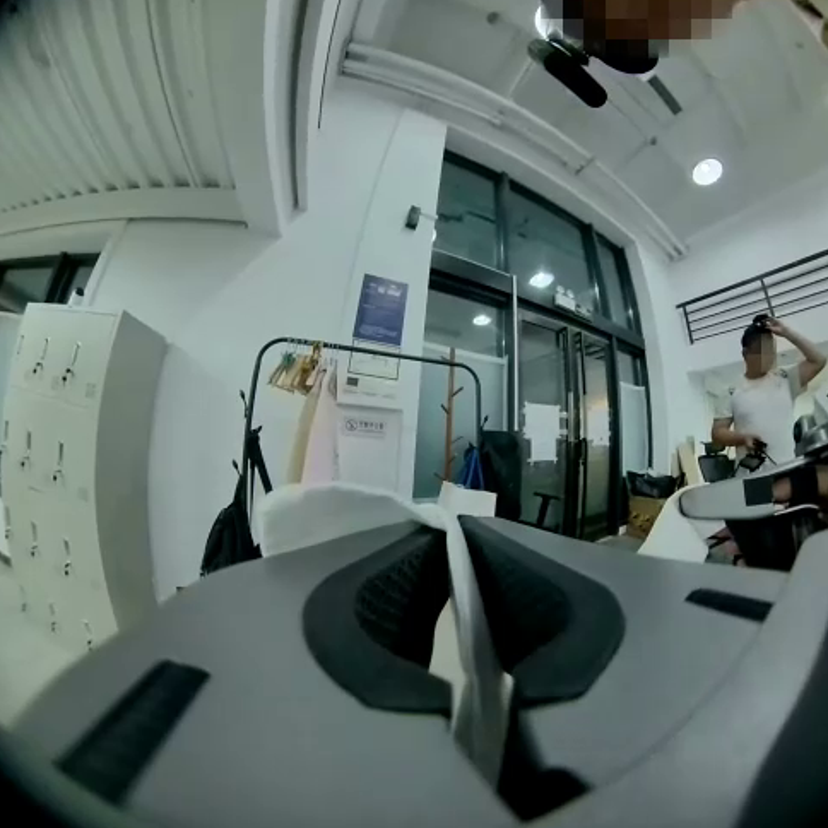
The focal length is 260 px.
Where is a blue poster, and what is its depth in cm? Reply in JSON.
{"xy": [380, 312], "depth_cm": 157.0}
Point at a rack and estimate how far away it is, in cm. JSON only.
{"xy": [277, 341], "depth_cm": 98.8}
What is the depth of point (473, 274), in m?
2.25
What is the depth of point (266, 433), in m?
1.21
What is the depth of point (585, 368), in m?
2.80
